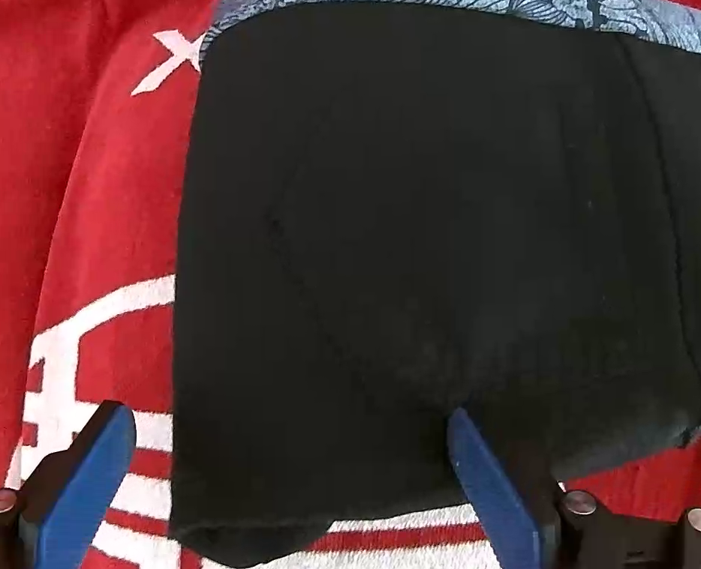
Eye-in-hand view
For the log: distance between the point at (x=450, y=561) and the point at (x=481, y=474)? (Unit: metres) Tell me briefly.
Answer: Approximately 0.099 meters.
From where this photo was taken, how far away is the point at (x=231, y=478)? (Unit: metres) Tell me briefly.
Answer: Close to 0.109 meters.
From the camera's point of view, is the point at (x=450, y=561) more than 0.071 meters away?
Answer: yes
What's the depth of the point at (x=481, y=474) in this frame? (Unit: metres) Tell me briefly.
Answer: Close to 0.090 meters.
